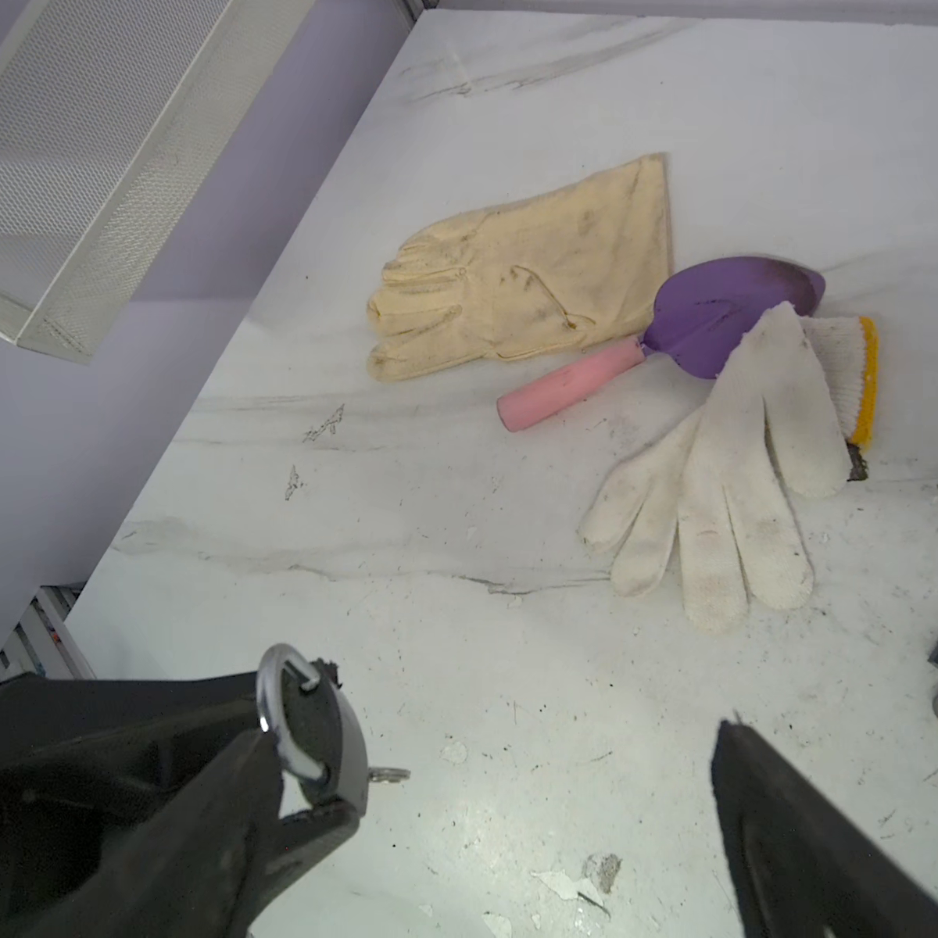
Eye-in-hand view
Input: A guess about which side of the purple trowel the yellow leather glove is on turned out correct. Which side was guessed, right or left?
Output: left
Input: After turning the printed photo 180 degrees, which side of the purple trowel is the yellow leather glove on, right or left?
Output: right
